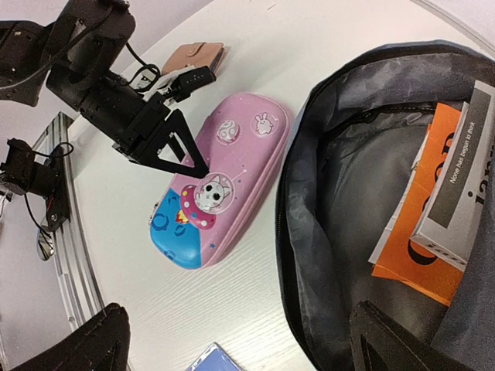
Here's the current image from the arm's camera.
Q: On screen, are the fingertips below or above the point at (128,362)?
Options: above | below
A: above
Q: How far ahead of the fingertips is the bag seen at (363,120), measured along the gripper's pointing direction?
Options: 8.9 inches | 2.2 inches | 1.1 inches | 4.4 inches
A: 8.9 inches
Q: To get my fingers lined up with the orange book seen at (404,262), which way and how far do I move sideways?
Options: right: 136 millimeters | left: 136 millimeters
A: right: 136 millimeters
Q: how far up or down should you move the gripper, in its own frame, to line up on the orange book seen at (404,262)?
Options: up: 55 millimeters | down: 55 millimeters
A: down: 55 millimeters
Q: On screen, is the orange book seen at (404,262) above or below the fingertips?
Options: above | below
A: above
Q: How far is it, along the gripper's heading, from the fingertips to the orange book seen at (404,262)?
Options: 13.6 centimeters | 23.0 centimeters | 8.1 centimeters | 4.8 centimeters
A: 8.1 centimeters
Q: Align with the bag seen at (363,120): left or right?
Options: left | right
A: right
